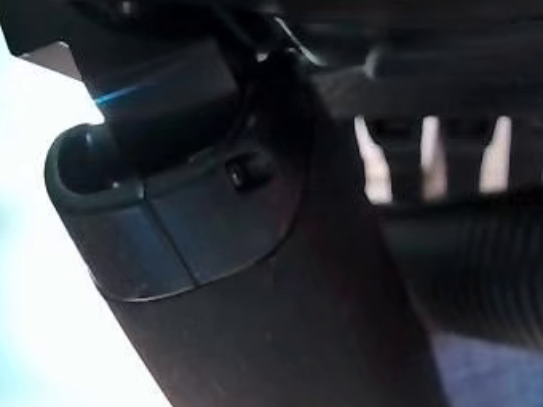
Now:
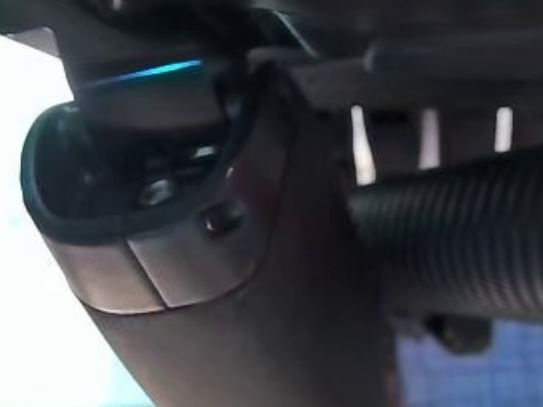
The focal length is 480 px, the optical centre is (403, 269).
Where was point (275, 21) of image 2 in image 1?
on the gripper
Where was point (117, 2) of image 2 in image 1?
on the gripper
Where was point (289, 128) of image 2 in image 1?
on the gripper
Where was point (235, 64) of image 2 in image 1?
on the gripper
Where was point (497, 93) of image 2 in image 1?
on the gripper
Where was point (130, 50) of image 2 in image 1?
on the gripper
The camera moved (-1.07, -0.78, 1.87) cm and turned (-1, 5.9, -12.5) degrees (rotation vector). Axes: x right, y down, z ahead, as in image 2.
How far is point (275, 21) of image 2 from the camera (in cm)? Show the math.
Match in image 1: it moves with the camera, so can't triangulate
Depth ~ 5.7 cm
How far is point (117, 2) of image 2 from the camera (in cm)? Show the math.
Match in image 1: it moves with the camera, so can't triangulate
Depth ~ 5.0 cm
